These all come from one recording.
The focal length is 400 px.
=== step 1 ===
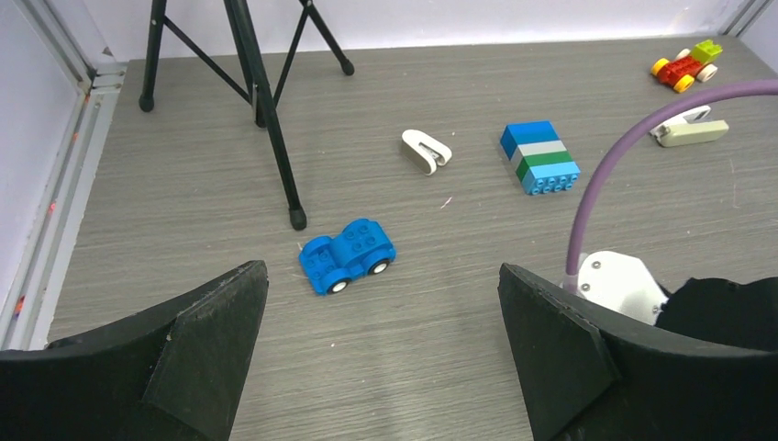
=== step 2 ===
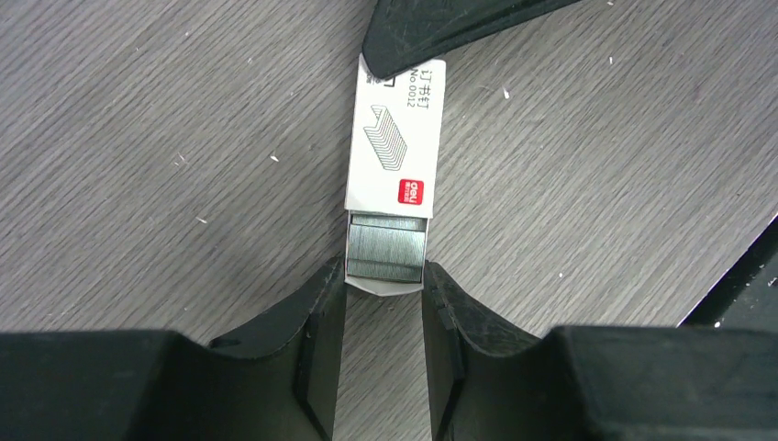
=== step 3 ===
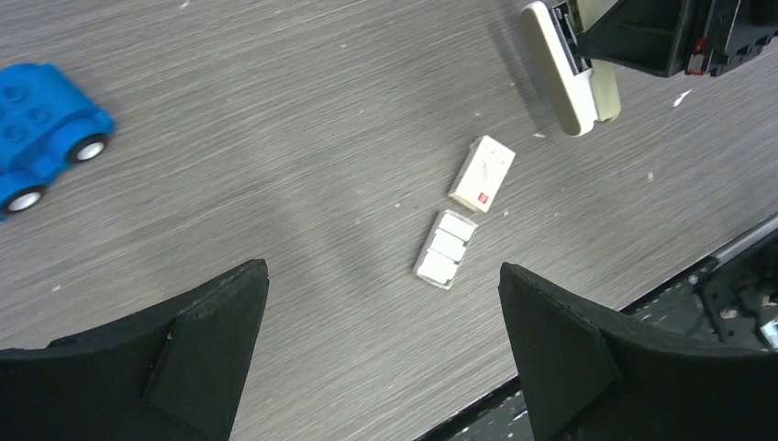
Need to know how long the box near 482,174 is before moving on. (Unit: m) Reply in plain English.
around 0.058 meters
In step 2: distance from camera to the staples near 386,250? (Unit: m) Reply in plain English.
The camera is 0.136 meters from the staples near 386,250.
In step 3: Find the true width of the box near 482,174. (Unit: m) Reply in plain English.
Just about 0.035 meters.
